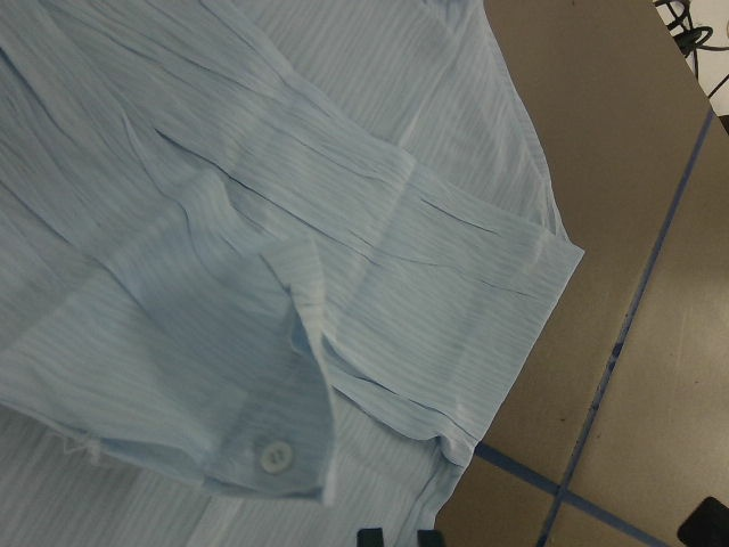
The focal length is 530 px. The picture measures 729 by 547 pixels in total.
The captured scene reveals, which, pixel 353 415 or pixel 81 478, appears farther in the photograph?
pixel 353 415

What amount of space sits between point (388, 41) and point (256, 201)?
0.412ft

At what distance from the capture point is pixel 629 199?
0.454 m

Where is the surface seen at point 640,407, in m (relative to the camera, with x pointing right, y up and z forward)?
(0.253, -0.120, 0.486)

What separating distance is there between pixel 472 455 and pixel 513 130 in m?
0.221

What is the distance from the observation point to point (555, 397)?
416 millimetres

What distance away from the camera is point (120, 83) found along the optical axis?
22.9 centimetres

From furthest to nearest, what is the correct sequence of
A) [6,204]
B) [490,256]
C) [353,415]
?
[490,256]
[353,415]
[6,204]

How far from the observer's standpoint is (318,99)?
0.928ft

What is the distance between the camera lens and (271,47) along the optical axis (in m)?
0.265

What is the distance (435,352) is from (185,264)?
16.7 centimetres

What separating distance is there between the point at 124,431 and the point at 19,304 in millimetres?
68

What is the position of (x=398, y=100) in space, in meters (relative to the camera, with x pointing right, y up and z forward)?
(0.019, 0.103, 0.312)

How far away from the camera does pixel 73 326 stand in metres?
0.224

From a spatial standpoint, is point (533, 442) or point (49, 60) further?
point (533, 442)

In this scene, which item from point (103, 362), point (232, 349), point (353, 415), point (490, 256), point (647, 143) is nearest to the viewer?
point (103, 362)

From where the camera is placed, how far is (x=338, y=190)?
29.3 cm

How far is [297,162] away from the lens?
0.278 m

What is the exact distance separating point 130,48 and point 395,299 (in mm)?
188

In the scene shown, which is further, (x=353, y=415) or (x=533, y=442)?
(x=533, y=442)

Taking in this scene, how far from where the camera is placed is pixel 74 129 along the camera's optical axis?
22.0 cm

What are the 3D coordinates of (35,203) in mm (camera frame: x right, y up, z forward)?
(-133, 30, 214)

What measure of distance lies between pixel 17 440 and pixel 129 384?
47 mm
